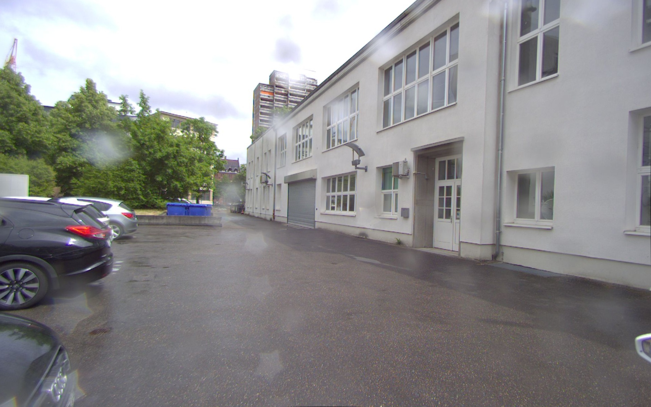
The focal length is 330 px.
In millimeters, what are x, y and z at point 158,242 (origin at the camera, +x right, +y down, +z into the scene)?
(-5821, 1192, 11437)

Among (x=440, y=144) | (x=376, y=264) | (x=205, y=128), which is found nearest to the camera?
(x=440, y=144)

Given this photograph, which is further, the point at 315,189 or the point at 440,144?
the point at 315,189

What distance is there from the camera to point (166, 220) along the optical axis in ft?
58.3

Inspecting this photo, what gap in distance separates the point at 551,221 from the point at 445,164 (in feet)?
14.6

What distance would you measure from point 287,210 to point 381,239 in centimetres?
1490

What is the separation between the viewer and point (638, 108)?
22.4 ft

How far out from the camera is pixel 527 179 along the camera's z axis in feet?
43.7

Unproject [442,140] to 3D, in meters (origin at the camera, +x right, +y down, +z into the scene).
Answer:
(3.71, -2.03, 10.76)

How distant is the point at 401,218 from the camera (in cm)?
1286

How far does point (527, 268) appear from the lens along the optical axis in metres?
8.36

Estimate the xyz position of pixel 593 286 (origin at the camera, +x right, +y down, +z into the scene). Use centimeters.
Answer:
(574, 167, 722)

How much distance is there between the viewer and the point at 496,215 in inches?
375

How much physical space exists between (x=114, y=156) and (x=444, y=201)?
23.2 meters

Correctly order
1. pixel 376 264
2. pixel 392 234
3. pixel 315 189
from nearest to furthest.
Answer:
pixel 392 234
pixel 376 264
pixel 315 189

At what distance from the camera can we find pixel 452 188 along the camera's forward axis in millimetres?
11575

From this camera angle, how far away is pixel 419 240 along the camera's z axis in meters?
12.4

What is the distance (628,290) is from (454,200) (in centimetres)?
546

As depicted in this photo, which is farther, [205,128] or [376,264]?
[205,128]

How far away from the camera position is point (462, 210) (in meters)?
10.1

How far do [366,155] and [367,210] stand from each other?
2.46m

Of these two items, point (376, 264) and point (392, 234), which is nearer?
point (392, 234)

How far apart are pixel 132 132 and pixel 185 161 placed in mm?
4500
